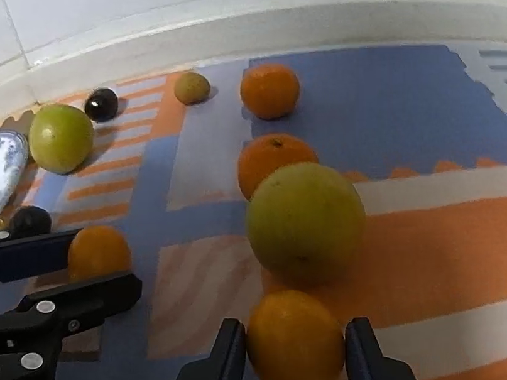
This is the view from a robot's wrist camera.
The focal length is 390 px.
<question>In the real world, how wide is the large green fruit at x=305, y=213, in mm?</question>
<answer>Probably around 45 mm.</answer>
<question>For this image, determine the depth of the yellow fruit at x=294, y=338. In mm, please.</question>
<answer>Approximately 108 mm.</answer>
